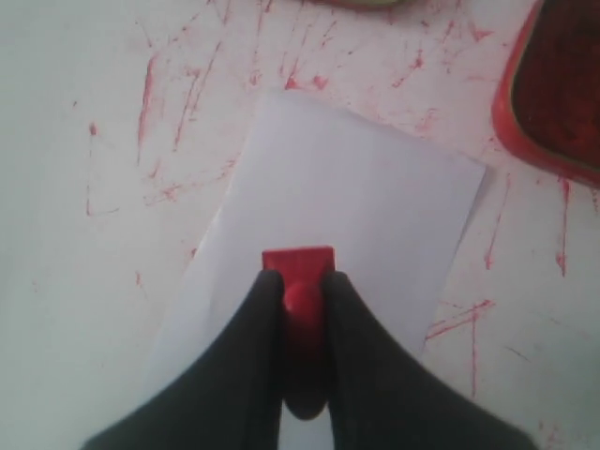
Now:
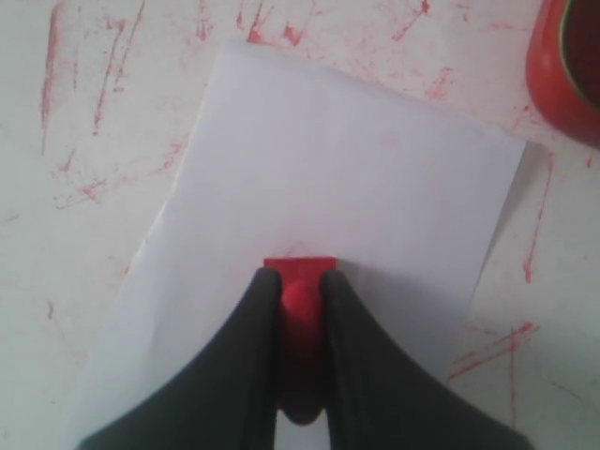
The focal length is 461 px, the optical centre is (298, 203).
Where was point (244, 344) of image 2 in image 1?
on the gripper
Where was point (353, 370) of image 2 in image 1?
on the gripper
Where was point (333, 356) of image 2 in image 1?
on the gripper
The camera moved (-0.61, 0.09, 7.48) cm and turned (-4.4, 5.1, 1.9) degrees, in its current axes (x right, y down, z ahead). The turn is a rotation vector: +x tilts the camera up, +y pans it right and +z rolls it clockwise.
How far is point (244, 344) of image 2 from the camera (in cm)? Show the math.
In image 1: it moves with the camera, so can't triangulate
Depth by eye ≈ 8.8 cm
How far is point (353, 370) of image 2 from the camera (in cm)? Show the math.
In image 1: it moves with the camera, so can't triangulate
Depth by eye ≈ 7.9 cm
